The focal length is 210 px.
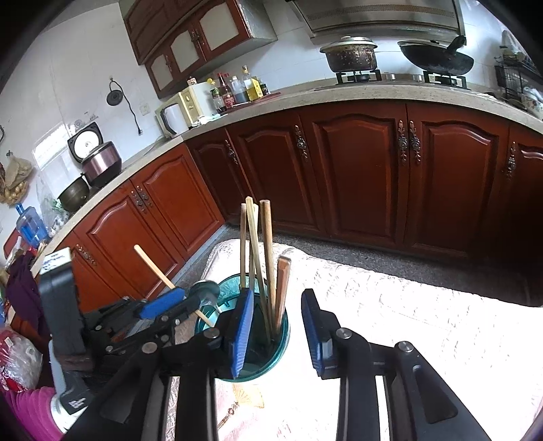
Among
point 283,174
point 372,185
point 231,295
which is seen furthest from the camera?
point 283,174

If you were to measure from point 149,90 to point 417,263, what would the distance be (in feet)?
7.559

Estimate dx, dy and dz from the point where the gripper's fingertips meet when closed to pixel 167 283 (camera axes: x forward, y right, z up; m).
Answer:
(0.081, -0.122, -0.014)

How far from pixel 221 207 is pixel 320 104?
1013mm

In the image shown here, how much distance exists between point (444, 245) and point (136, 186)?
1.567 metres

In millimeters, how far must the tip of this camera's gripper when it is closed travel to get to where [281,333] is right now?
94

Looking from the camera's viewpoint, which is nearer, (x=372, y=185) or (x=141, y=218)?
(x=372, y=185)

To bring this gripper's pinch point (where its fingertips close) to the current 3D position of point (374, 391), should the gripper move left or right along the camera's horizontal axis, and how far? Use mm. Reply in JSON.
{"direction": "right", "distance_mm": 32}

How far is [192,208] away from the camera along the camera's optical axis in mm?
1296

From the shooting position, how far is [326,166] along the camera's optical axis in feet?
2.643

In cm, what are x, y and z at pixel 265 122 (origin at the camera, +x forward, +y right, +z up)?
(79.0, -4.1, 49.9)

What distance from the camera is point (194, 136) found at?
1057 mm

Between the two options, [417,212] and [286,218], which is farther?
[286,218]

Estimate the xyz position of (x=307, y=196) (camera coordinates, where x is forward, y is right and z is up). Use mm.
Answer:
(977, 155, 206)

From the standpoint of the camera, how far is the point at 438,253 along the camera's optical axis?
745 millimetres

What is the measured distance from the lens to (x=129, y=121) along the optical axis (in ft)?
3.850

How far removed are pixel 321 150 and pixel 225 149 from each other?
1.741 feet

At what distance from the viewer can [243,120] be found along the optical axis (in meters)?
0.832

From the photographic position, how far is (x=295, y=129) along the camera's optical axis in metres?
0.751

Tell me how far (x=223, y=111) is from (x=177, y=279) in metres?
1.152

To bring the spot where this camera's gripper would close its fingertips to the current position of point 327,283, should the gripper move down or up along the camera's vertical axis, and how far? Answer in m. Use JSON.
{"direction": "down", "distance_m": 0.032}

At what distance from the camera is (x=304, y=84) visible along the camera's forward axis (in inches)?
40.41

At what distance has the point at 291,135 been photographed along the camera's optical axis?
0.780 metres

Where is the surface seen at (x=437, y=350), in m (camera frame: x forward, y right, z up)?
(0.191, 0.224, -0.153)

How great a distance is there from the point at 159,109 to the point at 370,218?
5.486 ft

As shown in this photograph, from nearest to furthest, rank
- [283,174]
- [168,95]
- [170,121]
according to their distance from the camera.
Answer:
[283,174]
[170,121]
[168,95]

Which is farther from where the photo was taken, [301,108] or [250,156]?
[250,156]
